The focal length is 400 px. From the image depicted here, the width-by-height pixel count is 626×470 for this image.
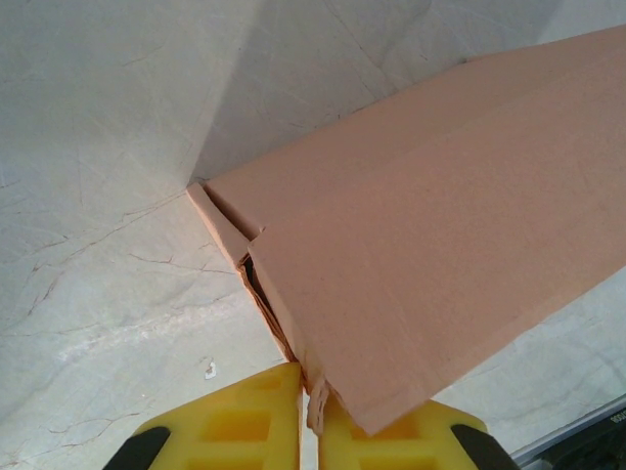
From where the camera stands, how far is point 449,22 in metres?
0.194

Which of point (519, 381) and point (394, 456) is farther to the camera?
point (519, 381)

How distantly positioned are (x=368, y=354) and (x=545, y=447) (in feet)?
1.209

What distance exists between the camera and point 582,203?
77 mm

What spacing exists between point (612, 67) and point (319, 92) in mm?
109

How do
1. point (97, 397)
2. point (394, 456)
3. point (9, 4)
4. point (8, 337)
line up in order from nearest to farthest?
point (394, 456)
point (9, 4)
point (8, 337)
point (97, 397)

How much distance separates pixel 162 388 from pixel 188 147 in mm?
113

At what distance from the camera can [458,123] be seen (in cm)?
9.5

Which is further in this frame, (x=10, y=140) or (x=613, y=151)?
(x=10, y=140)

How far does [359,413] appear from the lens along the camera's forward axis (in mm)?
61

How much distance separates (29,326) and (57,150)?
0.072 meters

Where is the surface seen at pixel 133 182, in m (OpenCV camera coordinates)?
(-0.072, -0.021, 0.158)

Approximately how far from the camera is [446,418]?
0.215 feet

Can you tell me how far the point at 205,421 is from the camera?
0.219 ft

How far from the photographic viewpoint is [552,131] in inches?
3.42

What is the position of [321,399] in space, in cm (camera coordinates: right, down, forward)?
(0.2, 2.9, 7.1)

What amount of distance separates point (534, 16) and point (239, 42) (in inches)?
6.31

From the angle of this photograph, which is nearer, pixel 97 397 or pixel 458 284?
pixel 458 284

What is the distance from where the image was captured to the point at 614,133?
0.281 feet

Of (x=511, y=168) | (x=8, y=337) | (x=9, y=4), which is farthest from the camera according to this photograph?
(x=8, y=337)

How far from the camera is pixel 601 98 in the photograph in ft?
0.300

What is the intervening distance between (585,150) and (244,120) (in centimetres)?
12.4

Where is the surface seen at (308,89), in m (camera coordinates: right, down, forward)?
(-0.002, -0.064, 0.176)
